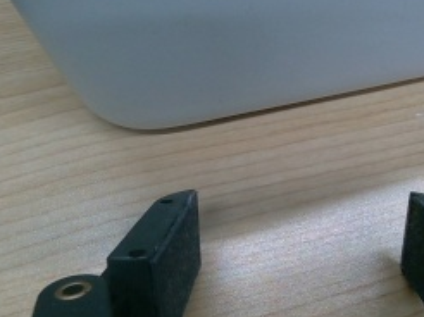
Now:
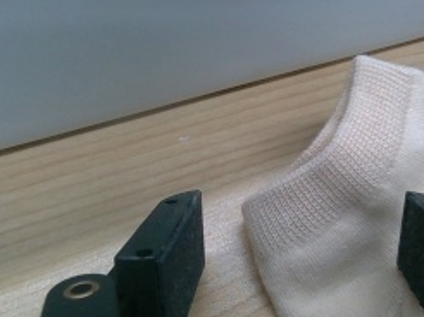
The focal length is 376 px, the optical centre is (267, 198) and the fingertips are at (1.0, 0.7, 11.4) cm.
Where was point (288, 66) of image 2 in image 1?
out of view
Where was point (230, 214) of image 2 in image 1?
out of view
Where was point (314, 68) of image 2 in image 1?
out of view
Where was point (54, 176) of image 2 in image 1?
[306, 138]
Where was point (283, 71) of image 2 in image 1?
out of view
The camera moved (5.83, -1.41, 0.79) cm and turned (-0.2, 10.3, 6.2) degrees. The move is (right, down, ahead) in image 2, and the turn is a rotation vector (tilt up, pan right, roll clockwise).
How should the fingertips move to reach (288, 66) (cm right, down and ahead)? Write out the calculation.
In image 1: out of view, so can't triangulate
Depth ≈ 15.2 cm
Right of the camera = (x − centre x) × depth ÷ focal length = (288 − 267) × 15.2 ÷ 376 = 0.8 cm
Down from the camera = (y − centre y) × depth ÷ focal length = (66 − 198) × 15.2 ÷ 376 = -5.3 cm
Offset = (right, down, depth) − fingertips = (0.8, -5.3, 15.2) − (1.0, 0.7, 11.4) = (-0.2, -6.0, 3.8) cm
Between the fingers? no
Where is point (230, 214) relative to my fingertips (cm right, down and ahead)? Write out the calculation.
In image 1: out of view, so can't triangulate
Depth ≈ 12.3 cm
Right of the camera = (x − centre x) × depth ÷ focal length = (230 − 267) × 12.3 ÷ 376 = -1.2 cm
Down from the camera = (y − centre y) × depth ÷ focal length = (214 − 198) × 12.3 ÷ 376 = 0.5 cm
Offset = (right, down, depth) − fingertips = (-1.2, 0.5, 12.3) − (1.0, 0.7, 11.4) = (-2.2, -0.2, 0.9) cm
Between the fingers? maybe
